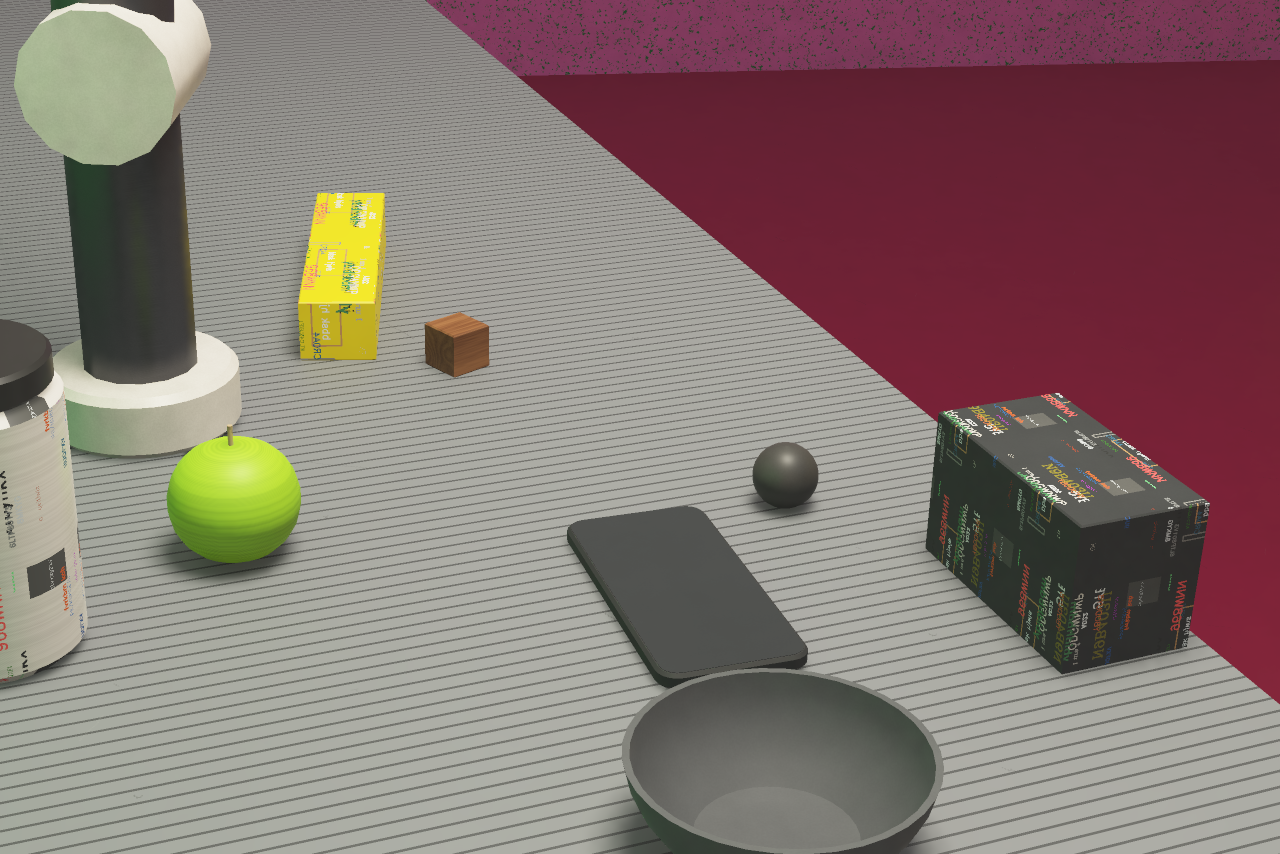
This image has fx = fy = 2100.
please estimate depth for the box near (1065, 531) 91.7 cm
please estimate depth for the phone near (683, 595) 97.6 cm
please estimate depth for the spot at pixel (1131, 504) 92.4 cm
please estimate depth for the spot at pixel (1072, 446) 97.5 cm
